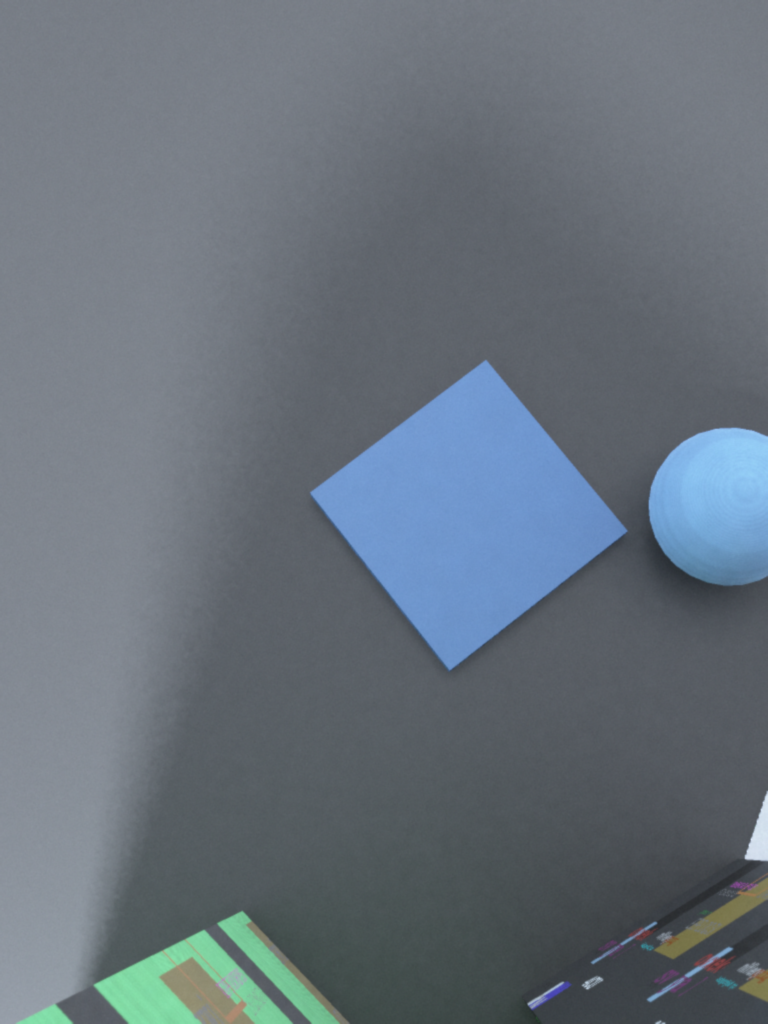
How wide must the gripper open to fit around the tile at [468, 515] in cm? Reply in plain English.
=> To fit around the tile at [468, 515], the fingers should spread 5.4 centimeters.
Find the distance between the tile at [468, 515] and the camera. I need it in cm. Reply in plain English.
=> The z-distance from the camera to the tile at [468, 515] is 36.5 centimeters.
